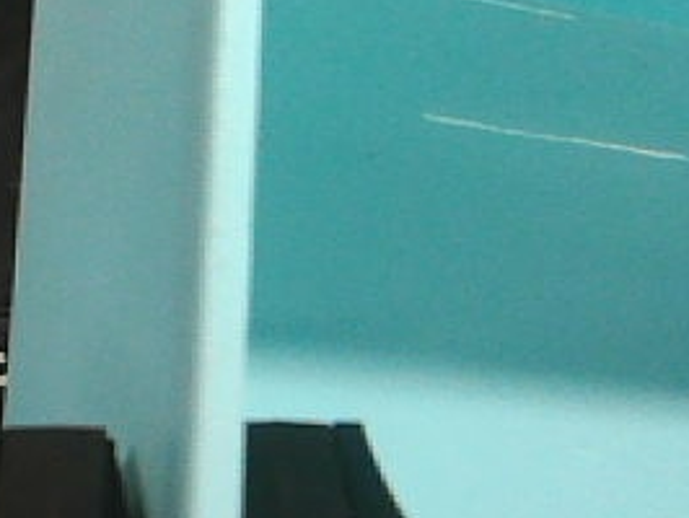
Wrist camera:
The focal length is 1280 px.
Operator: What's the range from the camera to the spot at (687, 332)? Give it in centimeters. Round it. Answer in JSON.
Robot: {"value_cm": 26}
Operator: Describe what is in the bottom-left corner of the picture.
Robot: It is a dark, nearly black, blocky shape that looks like part of a gripper finger.
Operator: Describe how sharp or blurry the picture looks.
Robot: The picture is soft and somewhat blurry, with grainy detail.
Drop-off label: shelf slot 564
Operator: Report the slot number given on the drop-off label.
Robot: The drop-off label gives slot 564.
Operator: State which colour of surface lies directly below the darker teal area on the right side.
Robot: A pale, light-cyan band lies directly below the darker teal area.
